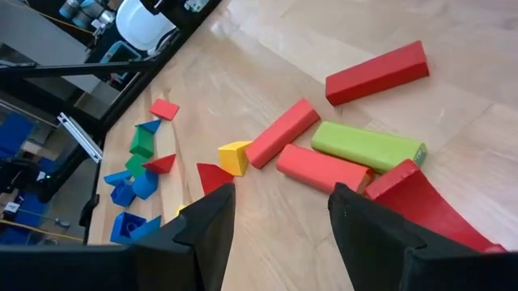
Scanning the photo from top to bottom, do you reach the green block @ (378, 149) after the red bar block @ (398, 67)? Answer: yes
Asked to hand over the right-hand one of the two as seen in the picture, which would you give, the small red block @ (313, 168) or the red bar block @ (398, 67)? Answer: the red bar block
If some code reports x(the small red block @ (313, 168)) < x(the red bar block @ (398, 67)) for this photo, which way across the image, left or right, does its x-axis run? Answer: right
